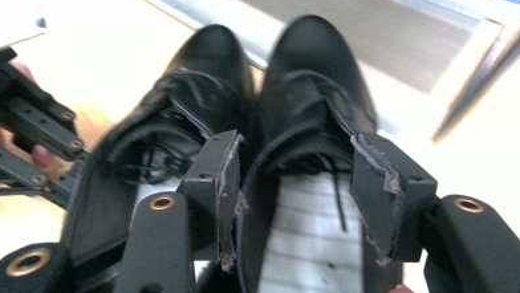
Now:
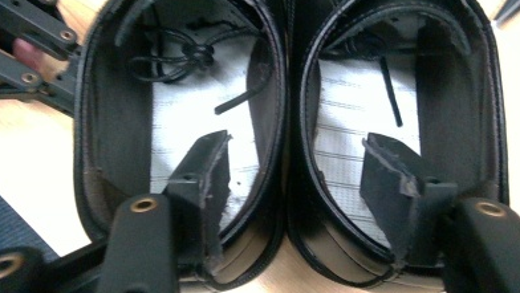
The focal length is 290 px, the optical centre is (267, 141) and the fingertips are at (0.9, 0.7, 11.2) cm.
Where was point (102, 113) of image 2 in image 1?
[91, 211]
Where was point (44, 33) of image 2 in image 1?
[58, 142]
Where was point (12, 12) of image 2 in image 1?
[38, 128]
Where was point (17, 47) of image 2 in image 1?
[35, 150]
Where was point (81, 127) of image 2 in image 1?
[70, 217]
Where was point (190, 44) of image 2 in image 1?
[170, 158]
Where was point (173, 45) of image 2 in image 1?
[158, 158]
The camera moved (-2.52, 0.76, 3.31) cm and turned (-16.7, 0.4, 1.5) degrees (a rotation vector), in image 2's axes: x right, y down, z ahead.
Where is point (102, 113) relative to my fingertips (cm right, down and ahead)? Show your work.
Match in image 1: (91, 211)
Lens distortion: small
Corrected for the turn = (91, 211) rotated by (16.7, -0.4, -1.5) degrees = (94, 130)
Shift in y = 130 - 113 = 17 px
Pixels from centre = 130 - 141 = -11 px
Depth = (focal length × move down - pixels from centre × move ahead) / shift = (290 × 0.76 - (-11) × 3.31) / 17 = (220.4 - (-36.41)) / 17 = 256.81 / 17 = 15.1 cm
Right of the camera = (x - centre x) × depth / focal length = (102 - 267) × 15.1 / 290 = -8.6 cm
Down from the camera = (y - centre y) × depth / focal length = (113 - 141) × 15.1 / 290 = -1.5 cm
Offset = (right, down, depth) - fingertips = (-8.6, -1.5, 15.1) - (0.9, 0.7, 11.2) = (-9.5, -2.2, 3.9) cm
Between the fingers? no
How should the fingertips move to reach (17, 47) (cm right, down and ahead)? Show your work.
Match in image 1: (35, 150)
Lens distortion: small, but the shift is too small to rely on once the turn is undone
Depth by eye ≈ 16.1 cm
Right of the camera = (x - centre x) × depth / focal length = (17 - 267) × 16.1 / 290 = -13.9 cm
Down from the camera = (y - centre y) × depth / focal length = (47 - 141) × 16.1 / 290 = -5.2 cm
Offset = (right, down, depth) - fingertips = (-13.9, -5.2, 16.1) - (0.9, 0.7, 11.2) = (-14.8, -5.9, 4.9) cm
Between the fingers? no
